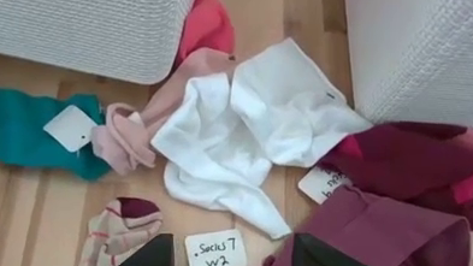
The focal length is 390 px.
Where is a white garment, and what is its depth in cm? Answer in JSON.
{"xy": [253, 122], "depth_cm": 32.8}
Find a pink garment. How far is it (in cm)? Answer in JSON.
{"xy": [122, 139], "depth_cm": 31.0}
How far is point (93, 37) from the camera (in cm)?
29.1
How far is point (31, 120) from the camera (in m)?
0.351
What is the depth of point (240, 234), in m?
0.336
